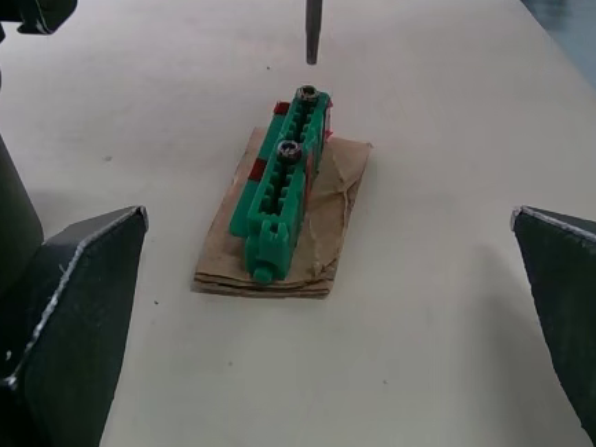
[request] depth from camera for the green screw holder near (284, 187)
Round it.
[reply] 11 centimeters.
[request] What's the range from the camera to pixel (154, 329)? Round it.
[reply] 10 centimeters.
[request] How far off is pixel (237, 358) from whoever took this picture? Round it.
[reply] 10 centimeters.
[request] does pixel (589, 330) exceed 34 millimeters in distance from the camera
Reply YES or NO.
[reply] YES.
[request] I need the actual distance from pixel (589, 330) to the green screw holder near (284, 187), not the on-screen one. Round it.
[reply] 6 centimeters.
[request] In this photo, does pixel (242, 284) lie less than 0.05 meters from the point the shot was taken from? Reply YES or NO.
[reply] NO.
